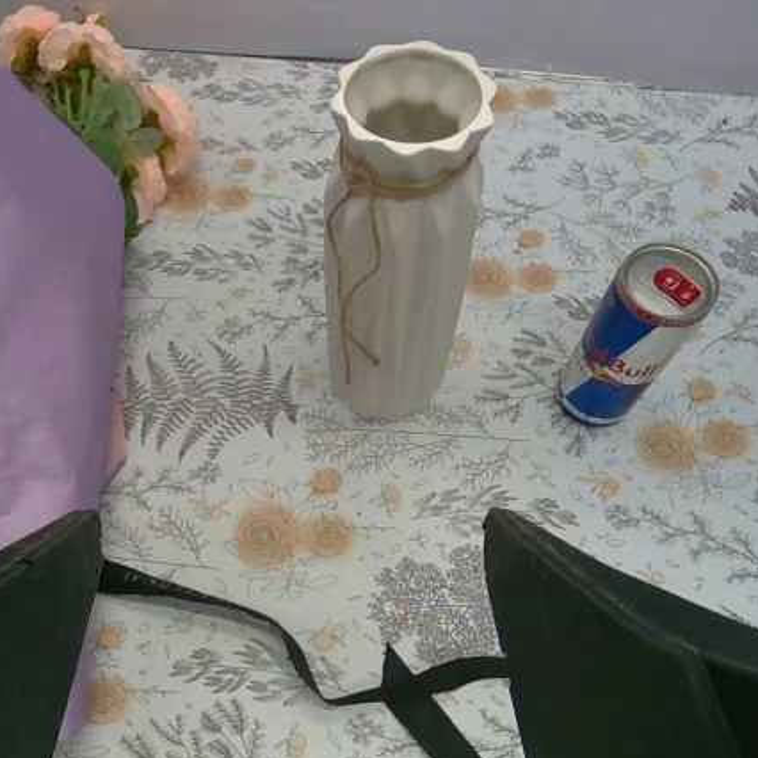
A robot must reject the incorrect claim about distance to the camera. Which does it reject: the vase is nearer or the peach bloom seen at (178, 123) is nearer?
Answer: the peach bloom is nearer
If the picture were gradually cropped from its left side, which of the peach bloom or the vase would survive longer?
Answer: the vase
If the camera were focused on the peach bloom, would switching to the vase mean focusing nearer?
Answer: yes
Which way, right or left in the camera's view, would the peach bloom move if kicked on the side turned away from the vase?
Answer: right
